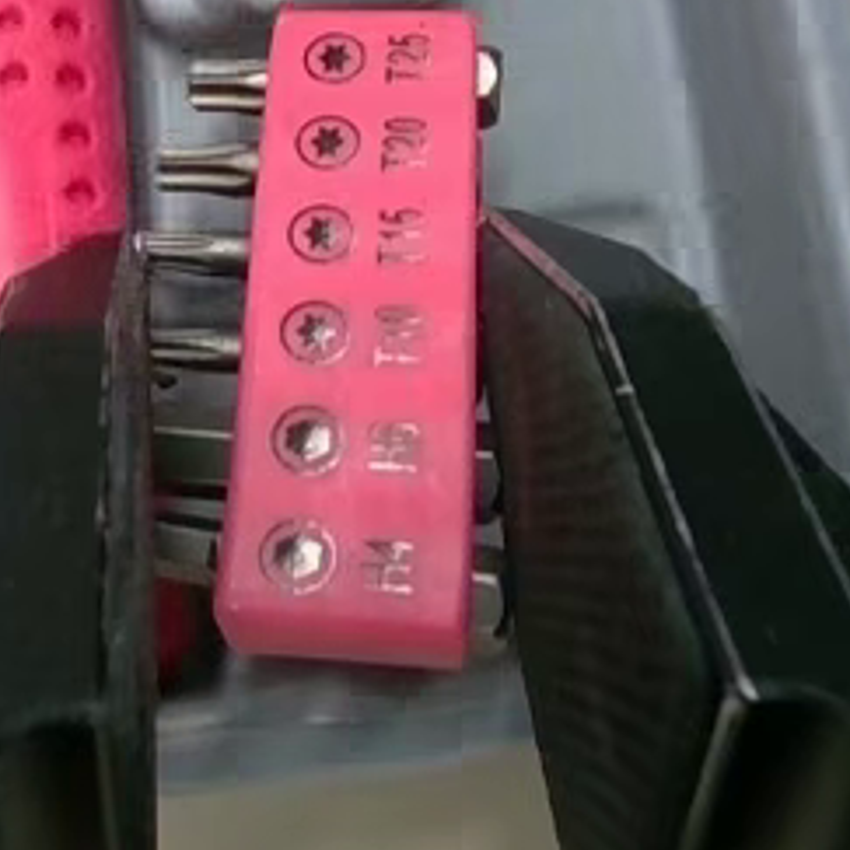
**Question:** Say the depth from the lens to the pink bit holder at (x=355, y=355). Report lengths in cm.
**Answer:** Estimated at 9.2 cm.

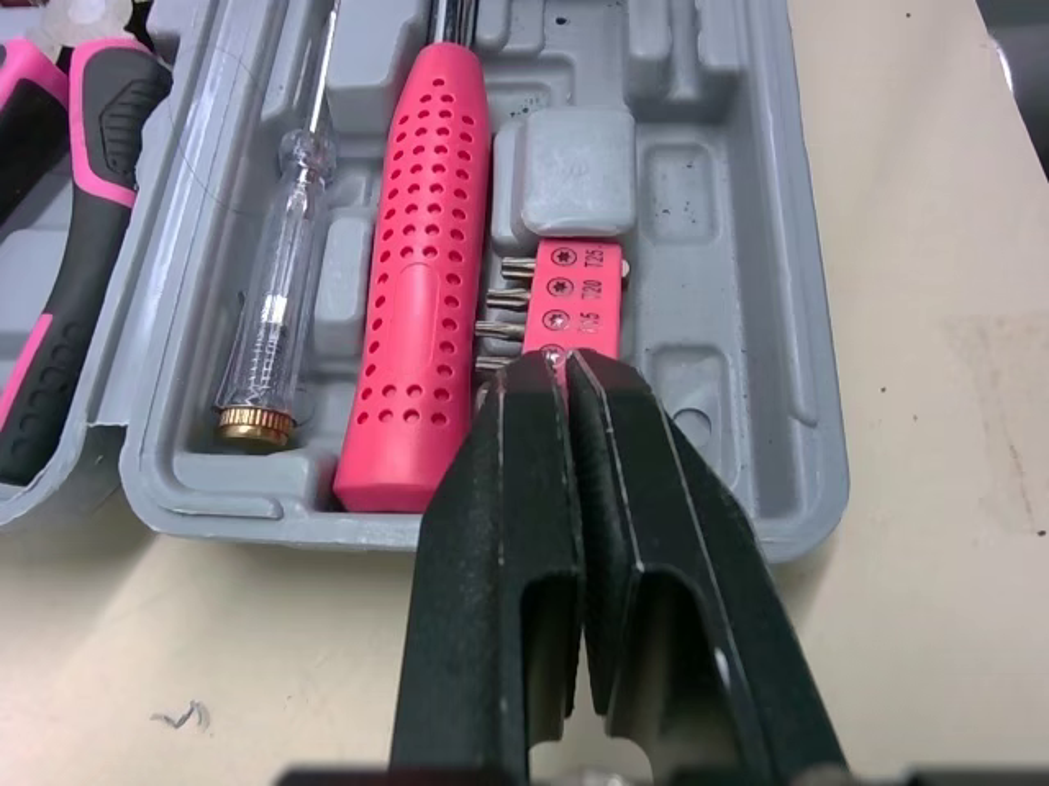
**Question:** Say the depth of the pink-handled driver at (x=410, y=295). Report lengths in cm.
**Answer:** Estimated at 11.6 cm.

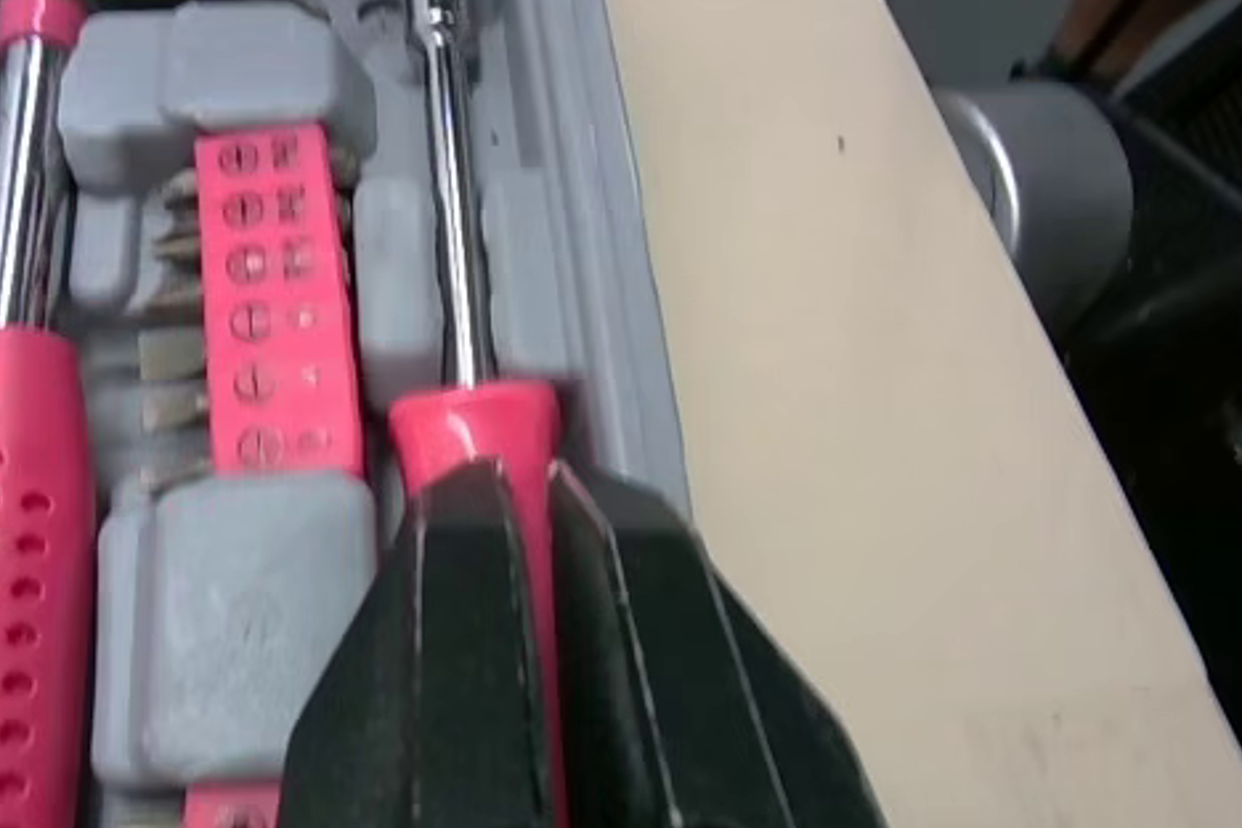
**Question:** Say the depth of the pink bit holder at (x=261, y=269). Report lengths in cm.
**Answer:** Estimated at 11.2 cm.

